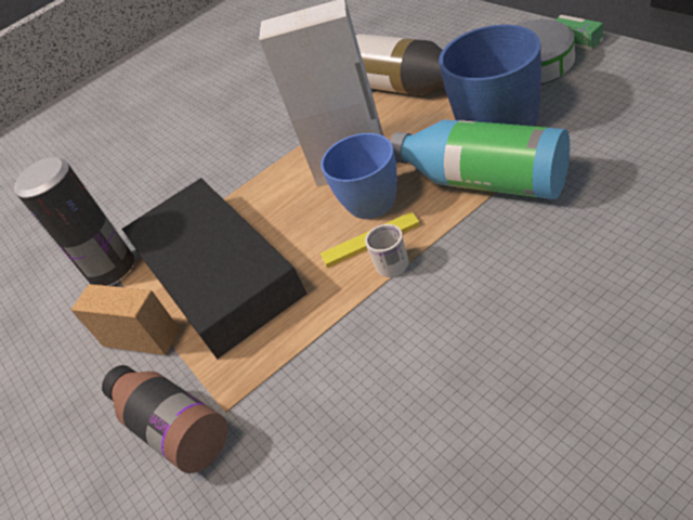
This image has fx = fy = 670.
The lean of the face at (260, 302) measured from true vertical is 0°.
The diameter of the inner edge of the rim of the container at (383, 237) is 29 mm.
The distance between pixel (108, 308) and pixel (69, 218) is 104 mm.
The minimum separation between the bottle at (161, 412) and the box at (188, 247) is 41 mm.
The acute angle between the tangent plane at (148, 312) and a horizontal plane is 90°.
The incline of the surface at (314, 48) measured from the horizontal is 90°.
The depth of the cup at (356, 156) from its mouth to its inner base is 55 mm.
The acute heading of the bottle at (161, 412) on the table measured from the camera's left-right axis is 38°.
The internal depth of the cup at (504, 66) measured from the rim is 77 mm.
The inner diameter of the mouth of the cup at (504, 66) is 89 mm.
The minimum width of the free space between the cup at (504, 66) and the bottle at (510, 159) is 17 mm.
